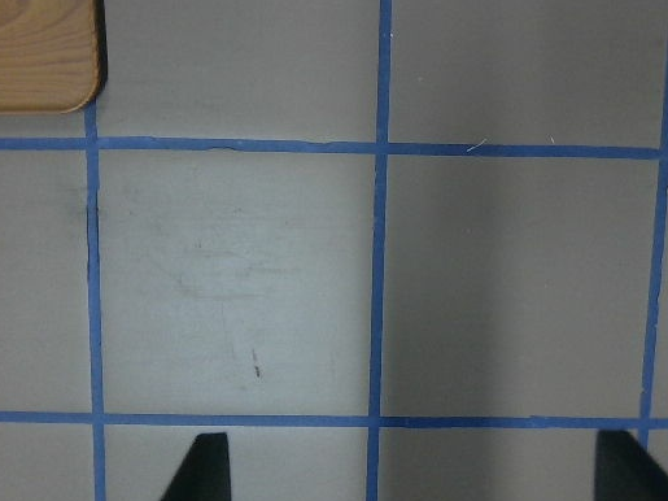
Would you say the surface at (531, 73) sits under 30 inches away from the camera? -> Yep
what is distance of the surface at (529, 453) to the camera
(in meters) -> 0.534 meters
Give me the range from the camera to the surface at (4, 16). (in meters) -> 0.490 meters
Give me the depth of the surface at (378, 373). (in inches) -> 20.7 inches
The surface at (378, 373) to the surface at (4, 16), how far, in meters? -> 0.427 meters
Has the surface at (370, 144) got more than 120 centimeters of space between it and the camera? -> Nope
